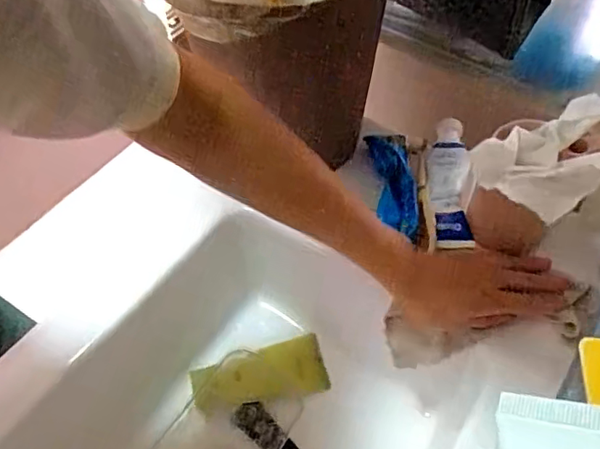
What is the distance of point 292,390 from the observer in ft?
2.08

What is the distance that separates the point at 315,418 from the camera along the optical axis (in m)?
0.62

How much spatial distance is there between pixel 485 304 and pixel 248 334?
28.9 cm

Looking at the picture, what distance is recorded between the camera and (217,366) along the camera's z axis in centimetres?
63.7

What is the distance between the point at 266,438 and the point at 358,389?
0.11 m

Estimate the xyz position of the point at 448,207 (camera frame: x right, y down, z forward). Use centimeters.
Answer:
(15.2, -1.7, 56.8)

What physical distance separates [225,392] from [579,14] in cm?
57.8

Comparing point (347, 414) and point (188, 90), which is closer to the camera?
point (188, 90)

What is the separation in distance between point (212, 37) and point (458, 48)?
0.41 m

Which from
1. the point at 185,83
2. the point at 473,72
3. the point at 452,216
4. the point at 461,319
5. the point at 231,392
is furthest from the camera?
the point at 473,72

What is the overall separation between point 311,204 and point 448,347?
8.15 inches

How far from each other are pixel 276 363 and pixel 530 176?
35.3cm

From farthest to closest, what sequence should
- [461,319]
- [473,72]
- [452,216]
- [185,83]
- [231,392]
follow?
[473,72] > [231,392] > [452,216] > [461,319] > [185,83]

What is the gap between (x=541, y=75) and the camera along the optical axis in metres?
0.70

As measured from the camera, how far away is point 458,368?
1.966 feet

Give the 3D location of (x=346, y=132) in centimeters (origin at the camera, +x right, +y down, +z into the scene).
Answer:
(4.5, -8.8, 53.4)

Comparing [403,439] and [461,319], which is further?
[403,439]

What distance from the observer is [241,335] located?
65.9cm

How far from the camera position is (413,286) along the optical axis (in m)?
0.47

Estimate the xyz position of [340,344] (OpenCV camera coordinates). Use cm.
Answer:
(4.8, 14.1, 65.2)

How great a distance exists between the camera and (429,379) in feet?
2.00

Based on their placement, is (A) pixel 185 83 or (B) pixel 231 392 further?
(B) pixel 231 392

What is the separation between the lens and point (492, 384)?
58.1cm
